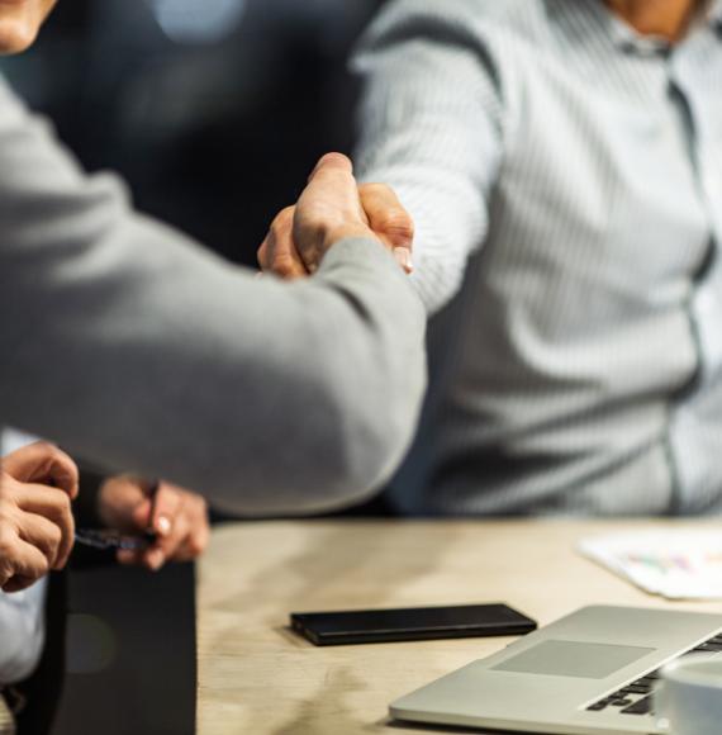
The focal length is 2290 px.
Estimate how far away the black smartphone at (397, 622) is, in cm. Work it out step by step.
Edge pixels: (291, 629), (532, 619)
Actual size parallel to the image plane ≈ 15.4 cm
Size in pixels = sqrt((532 - 291)^2 + (629 - 619)^2) = 241 px
Depth = focal length * actual size / size in pixels = 2290 * 15.4 / 241 = 146.3 cm
